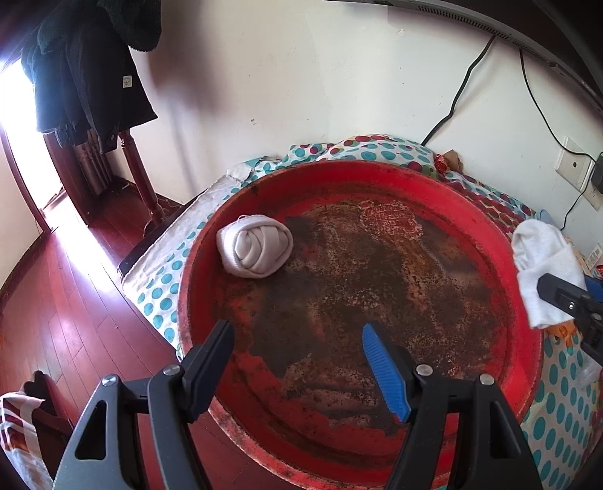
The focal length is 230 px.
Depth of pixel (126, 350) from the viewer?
I'd estimate 27.4 in.
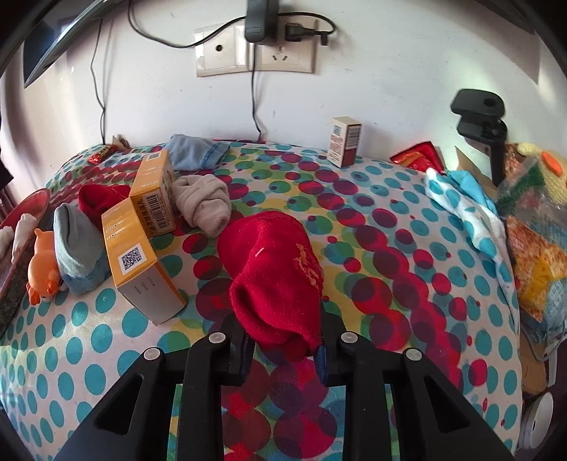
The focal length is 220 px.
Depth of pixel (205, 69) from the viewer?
I'd estimate 9.0 in.
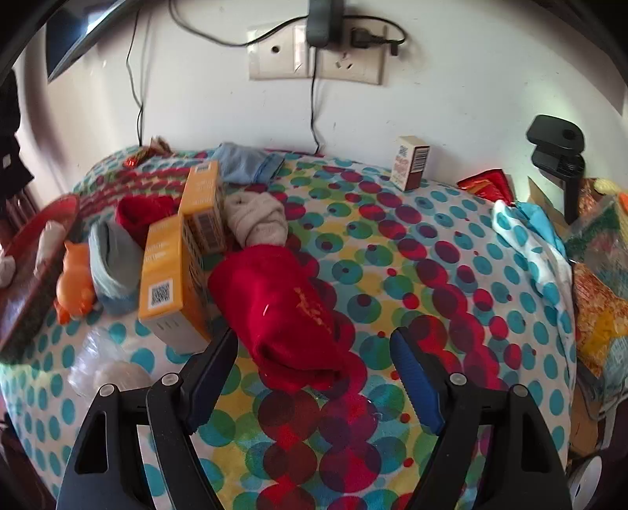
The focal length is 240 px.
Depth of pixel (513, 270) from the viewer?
I'd estimate 7.5 in.
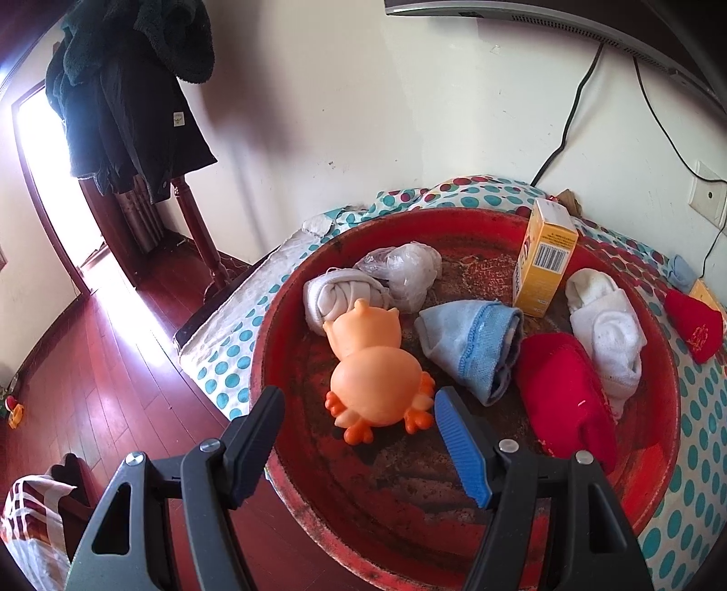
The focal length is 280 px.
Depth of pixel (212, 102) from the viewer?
I'd estimate 25.4 in.
